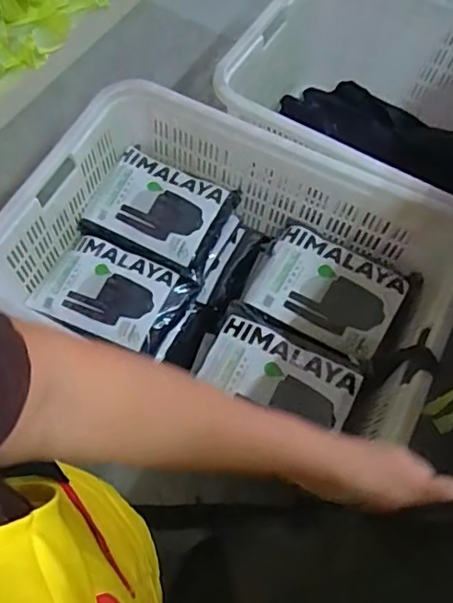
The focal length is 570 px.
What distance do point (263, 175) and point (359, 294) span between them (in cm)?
33.0

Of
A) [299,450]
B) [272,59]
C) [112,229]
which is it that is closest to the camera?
[299,450]

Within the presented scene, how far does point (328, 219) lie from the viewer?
123.1 cm

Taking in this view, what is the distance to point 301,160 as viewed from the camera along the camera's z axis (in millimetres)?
1183

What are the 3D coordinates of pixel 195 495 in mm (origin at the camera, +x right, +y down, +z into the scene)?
(-66, 397, 1190)

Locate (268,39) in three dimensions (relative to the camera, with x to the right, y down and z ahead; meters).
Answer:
(0.098, -0.625, 1.333)

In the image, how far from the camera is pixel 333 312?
117.6 centimetres

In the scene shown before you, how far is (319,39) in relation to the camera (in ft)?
4.84

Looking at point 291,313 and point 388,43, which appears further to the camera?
point 388,43

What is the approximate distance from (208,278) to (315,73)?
0.72 meters

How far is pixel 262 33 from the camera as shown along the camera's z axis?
4.264 ft

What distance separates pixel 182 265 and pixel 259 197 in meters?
0.24

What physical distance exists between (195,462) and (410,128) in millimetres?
1338

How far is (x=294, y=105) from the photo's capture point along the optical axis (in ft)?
5.23

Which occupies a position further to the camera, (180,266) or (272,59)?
(272,59)

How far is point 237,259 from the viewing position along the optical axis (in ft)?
4.41

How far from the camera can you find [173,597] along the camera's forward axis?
980 mm

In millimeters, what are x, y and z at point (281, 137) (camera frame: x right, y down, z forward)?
(112, -342, 1177)

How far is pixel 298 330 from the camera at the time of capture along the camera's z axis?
117.8 cm

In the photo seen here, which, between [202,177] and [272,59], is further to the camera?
[272,59]

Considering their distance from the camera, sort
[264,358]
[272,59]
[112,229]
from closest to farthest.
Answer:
[264,358] → [112,229] → [272,59]

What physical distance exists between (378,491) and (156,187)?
96.2cm

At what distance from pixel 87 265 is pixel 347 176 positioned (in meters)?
0.57
